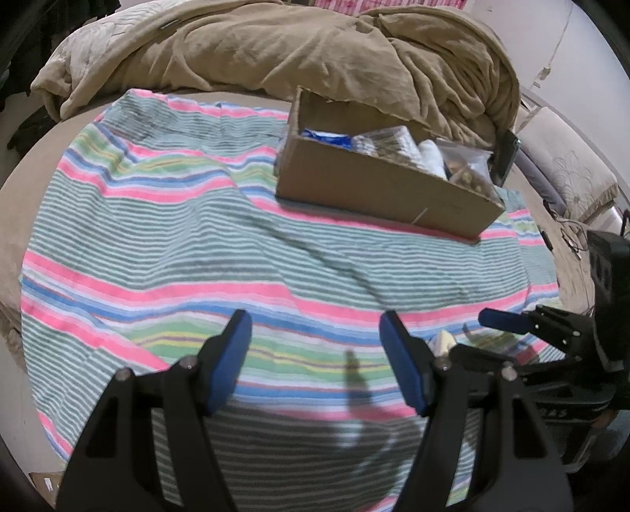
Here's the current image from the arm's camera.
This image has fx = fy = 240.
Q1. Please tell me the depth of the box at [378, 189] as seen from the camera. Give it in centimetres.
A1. 19.9 cm

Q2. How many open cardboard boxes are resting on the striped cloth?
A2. One box

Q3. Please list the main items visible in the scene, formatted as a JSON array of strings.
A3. ["striped cloth", "open cardboard box", "plastic packets", "beige bedding", "patterned cushion", "black gripper with blue pads", "cables"]

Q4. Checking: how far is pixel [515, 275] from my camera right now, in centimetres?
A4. 24.3 cm

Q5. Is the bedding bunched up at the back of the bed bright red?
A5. No, it is beige.

